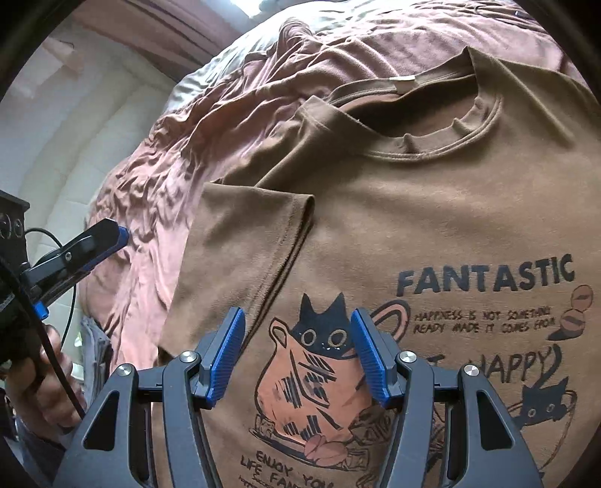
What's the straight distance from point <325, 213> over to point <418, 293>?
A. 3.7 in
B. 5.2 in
A
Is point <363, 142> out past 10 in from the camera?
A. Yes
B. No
B
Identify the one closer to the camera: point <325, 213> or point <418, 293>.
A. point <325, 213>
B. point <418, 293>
B
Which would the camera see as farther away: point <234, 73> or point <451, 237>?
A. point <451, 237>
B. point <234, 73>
B
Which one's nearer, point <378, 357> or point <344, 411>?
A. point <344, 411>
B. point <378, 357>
B
